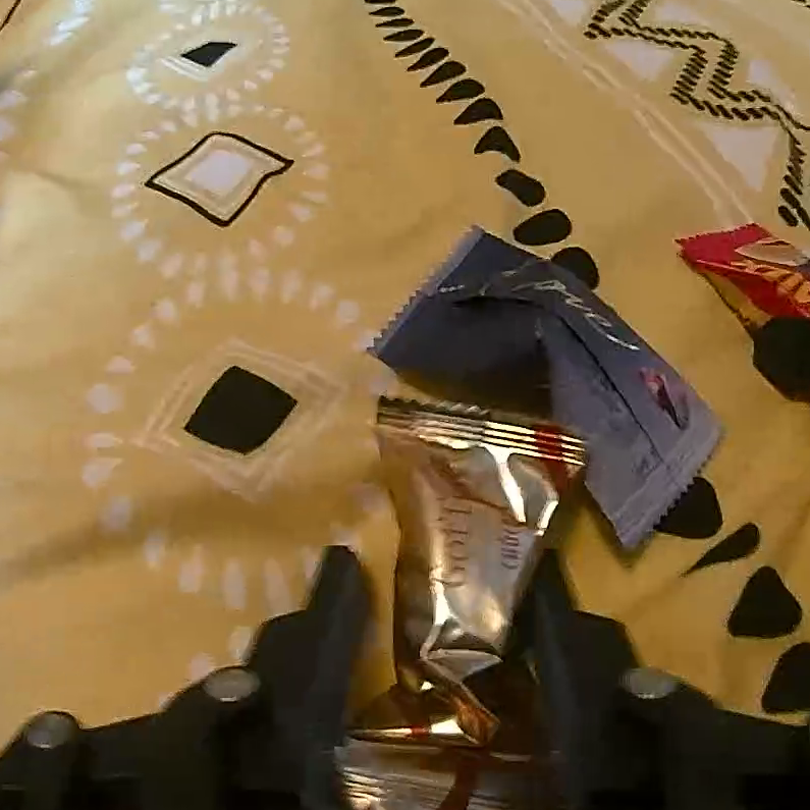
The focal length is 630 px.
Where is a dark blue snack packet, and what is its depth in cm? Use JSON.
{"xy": [500, 325], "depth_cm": 13.9}
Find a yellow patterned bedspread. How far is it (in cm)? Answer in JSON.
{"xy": [251, 76], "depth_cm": 21.9}
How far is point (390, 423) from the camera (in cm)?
11.5
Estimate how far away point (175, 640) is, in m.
0.107
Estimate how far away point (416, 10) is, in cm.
26.6
